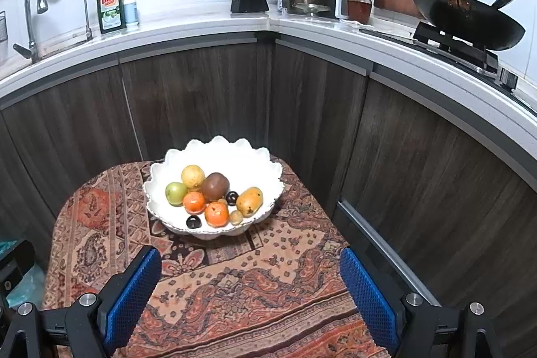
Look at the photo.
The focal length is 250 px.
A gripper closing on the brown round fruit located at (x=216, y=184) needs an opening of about 59 mm.
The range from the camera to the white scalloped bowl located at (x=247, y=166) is 579 mm.
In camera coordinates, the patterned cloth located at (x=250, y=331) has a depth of 322 mm.
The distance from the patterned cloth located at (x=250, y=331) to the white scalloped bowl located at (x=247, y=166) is 361 mm.
